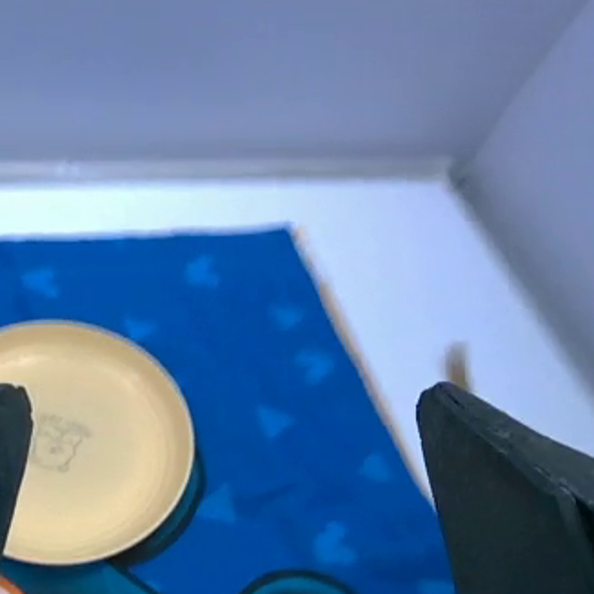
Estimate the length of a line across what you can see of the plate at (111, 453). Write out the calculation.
Real size ~ 19.8 cm
Edges: (1, 329), (137, 542)
Apparent size = sqrt((137 - 1)**2 + (542 - 329)**2) = 253 px
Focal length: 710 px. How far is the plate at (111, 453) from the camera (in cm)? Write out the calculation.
Depth = focal length * real size / apparent size = 710 * 19.8 / 253 = 55.6 cm
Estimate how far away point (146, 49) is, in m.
0.65
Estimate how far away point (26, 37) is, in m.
0.60
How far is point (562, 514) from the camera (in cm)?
8.5
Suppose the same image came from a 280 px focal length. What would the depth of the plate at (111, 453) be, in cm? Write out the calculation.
Depth = focal length * real size / apparent size = 280 * 19.8 / 253 = 21.9 cm
